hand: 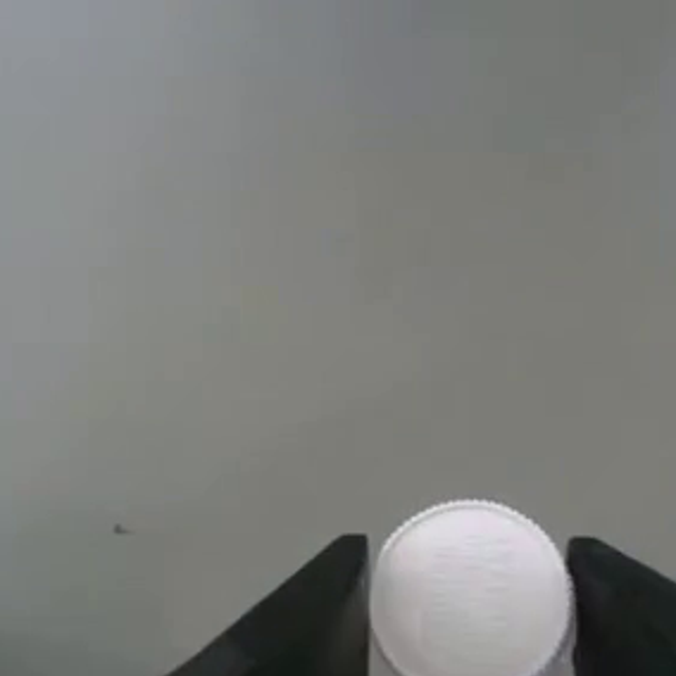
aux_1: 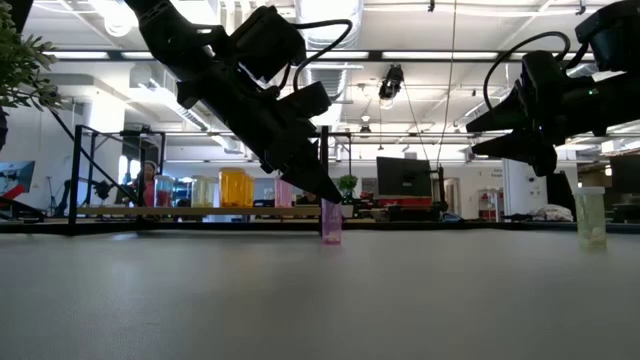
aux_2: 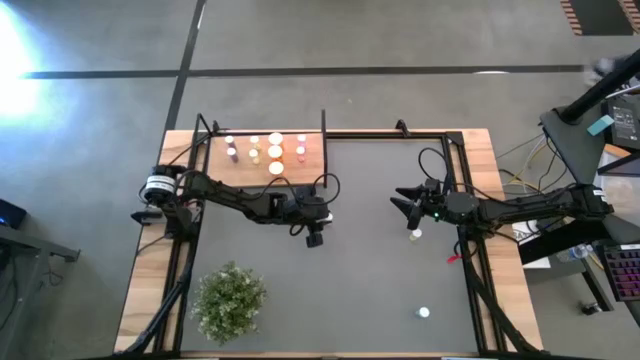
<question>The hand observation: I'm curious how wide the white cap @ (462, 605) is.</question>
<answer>approx. 1.0 in</answer>
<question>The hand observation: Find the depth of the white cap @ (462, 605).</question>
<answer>approx. 3.9 in</answer>
